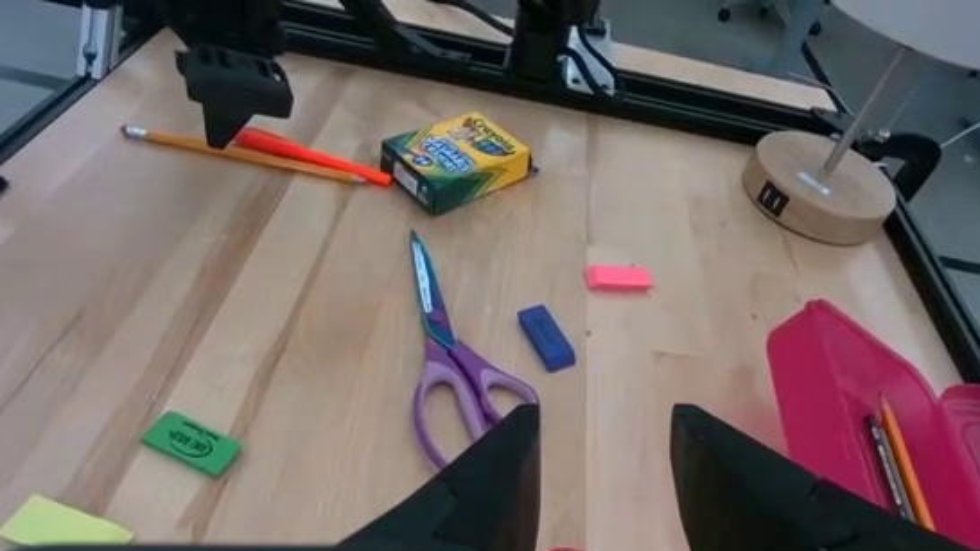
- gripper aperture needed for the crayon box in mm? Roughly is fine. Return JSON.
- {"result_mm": 105}
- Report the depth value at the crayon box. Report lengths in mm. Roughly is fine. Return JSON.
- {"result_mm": 458}
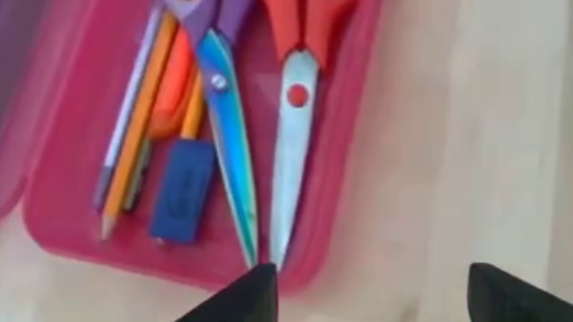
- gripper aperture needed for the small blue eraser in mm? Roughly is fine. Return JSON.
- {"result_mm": 23}
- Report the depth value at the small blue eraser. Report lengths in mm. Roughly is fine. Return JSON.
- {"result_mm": 228}
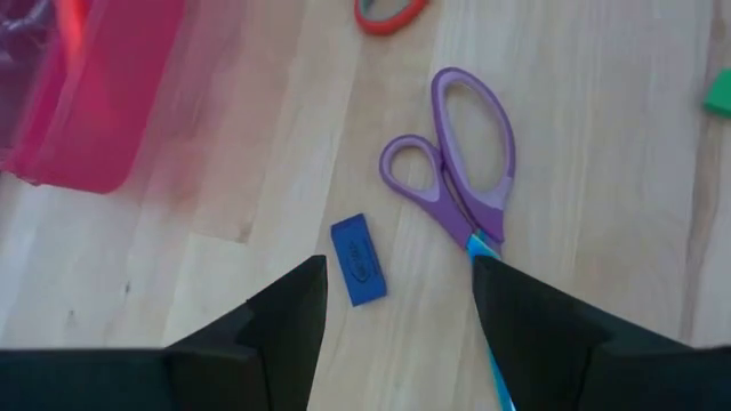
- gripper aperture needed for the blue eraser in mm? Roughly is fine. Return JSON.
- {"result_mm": 21}
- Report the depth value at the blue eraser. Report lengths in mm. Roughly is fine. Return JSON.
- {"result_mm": 208}
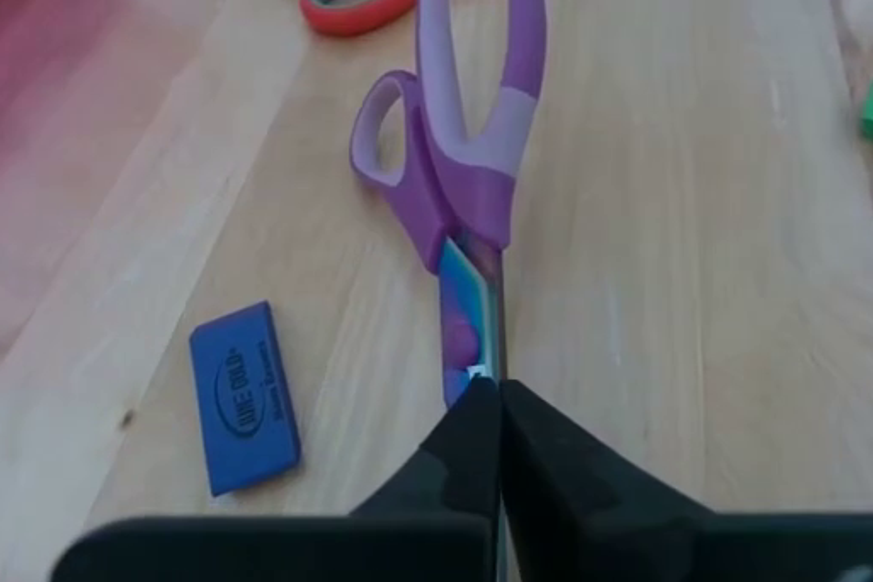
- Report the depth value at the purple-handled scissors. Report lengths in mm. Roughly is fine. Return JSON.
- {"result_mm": 122}
